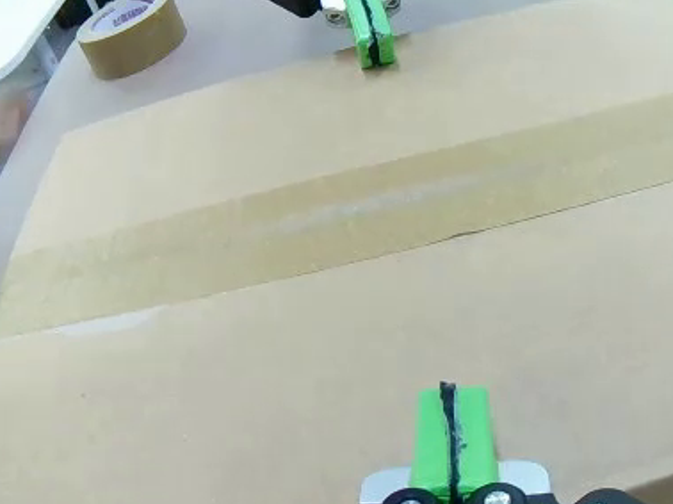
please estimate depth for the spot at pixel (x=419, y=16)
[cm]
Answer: 54.4
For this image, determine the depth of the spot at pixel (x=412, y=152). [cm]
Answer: 25.0
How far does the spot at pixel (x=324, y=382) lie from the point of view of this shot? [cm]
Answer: 18.9
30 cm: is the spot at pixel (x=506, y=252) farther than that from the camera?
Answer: No
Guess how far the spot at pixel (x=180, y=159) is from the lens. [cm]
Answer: 29.1
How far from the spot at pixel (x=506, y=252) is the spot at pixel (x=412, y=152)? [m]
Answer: 0.066
